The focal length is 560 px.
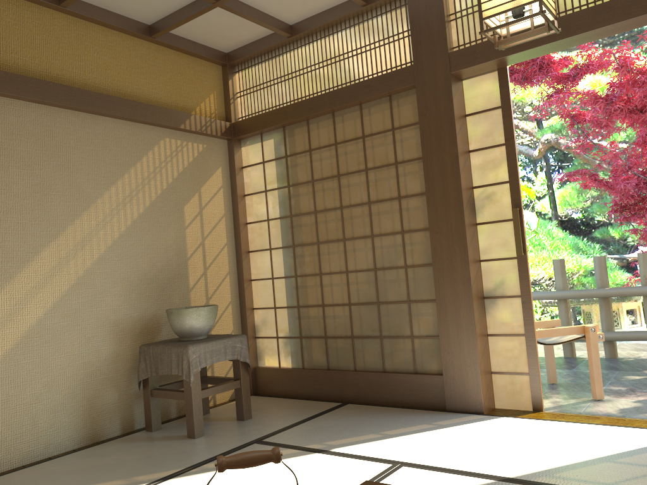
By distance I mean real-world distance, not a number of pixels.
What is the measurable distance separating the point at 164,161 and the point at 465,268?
2425mm

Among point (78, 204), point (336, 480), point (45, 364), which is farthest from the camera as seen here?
point (78, 204)

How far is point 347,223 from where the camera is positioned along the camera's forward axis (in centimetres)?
430

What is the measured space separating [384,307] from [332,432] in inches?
40.7

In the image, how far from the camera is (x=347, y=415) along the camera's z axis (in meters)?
3.80

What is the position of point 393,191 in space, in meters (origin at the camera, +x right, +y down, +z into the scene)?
(0.51, -0.37, 4.06)

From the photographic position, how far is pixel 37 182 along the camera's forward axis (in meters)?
3.56

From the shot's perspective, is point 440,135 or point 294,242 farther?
point 294,242

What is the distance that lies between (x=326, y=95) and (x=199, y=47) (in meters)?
1.24

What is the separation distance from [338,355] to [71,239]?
2.10 meters

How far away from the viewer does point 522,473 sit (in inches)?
99.5

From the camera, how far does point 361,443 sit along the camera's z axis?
3.17 metres

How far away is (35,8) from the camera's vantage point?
3670mm

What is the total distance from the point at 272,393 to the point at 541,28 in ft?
11.7

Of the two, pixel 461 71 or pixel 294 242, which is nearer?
pixel 461 71

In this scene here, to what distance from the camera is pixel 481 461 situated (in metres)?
2.72

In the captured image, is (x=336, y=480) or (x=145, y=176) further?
(x=145, y=176)

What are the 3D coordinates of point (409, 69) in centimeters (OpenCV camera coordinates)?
(59, -120, 388)

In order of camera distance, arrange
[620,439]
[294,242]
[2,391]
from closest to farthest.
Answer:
[620,439] → [2,391] → [294,242]

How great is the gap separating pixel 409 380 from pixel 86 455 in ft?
7.00

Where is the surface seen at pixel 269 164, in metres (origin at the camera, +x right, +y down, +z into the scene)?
(-0.46, -0.67, 4.78)

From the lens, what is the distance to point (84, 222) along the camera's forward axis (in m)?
3.79

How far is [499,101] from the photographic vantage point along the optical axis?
12.2 feet
